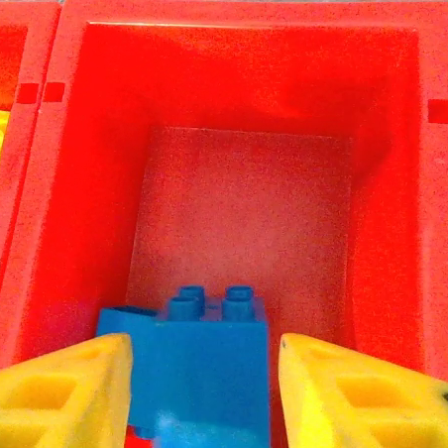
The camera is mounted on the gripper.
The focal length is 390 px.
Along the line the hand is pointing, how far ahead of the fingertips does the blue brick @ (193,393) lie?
1.5 cm
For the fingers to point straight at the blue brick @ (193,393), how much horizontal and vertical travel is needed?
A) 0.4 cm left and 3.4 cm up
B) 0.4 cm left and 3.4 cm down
B)
